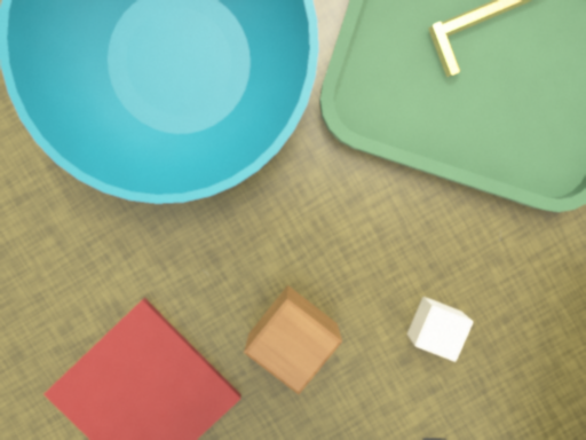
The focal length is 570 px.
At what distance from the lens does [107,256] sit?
0.240 m

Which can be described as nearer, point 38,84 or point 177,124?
point 38,84

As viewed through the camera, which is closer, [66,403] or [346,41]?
[346,41]

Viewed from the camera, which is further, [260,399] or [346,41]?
[260,399]

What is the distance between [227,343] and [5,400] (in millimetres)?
99

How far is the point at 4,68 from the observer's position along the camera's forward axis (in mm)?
194

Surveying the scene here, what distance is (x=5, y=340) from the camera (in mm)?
244

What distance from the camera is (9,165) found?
0.236 metres

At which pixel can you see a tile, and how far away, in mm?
(143, 384), 241 mm

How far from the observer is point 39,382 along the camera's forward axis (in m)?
0.245

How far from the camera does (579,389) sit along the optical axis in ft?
0.808

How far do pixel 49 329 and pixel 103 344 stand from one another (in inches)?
0.99

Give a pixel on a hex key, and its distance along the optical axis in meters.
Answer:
[464,23], 0.223 meters

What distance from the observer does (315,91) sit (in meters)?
0.234

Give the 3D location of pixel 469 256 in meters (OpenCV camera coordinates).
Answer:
(0.075, 0.015, 0.240)

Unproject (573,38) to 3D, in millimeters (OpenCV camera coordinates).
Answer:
(113, -73, 229)

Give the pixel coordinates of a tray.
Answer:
[472,111]

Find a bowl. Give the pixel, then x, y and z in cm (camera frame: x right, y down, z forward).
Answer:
(159, 87), at (-5.4, -5.3, 23.0)

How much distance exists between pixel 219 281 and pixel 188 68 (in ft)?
0.290

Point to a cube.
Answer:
(293, 339)

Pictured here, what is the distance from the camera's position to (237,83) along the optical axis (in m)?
0.229

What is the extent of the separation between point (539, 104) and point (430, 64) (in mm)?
47
